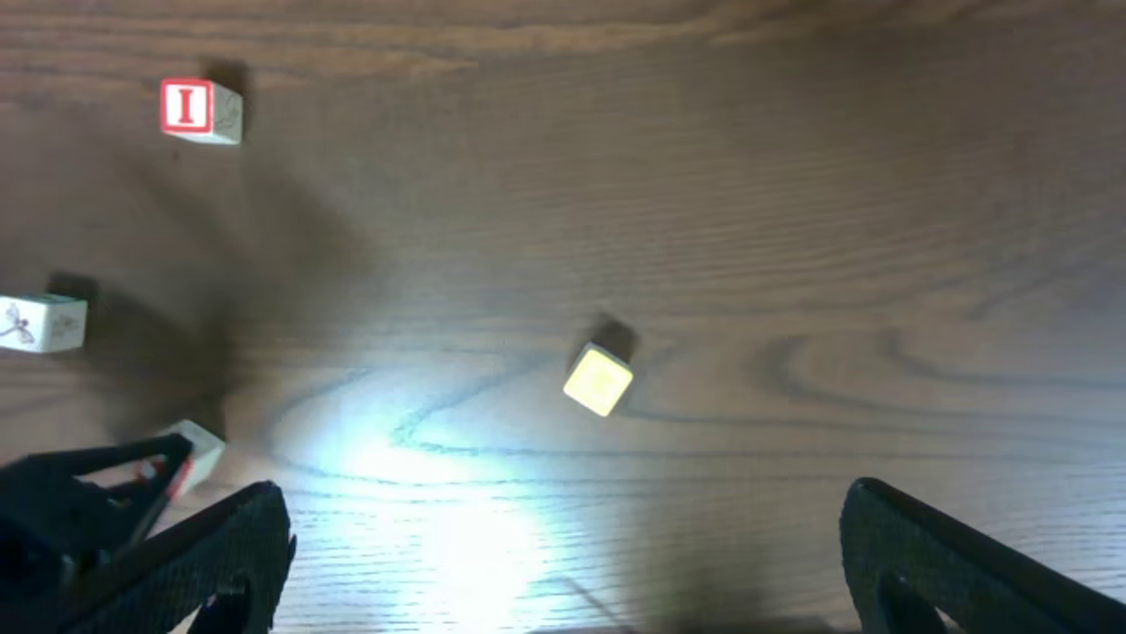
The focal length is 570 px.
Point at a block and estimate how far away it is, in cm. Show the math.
Location: (201, 106)
Endpoints: (201, 80), (201, 141)
Span in the image = 141 − 80 = 61 px
Actual span ≈ 3.4 cm
Distance from the camera = focal length × actual span / span in the image = 570 × 3.4 / 61 = 31.8 cm
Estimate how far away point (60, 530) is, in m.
0.249
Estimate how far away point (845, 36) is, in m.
0.337
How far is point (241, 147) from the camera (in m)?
0.353
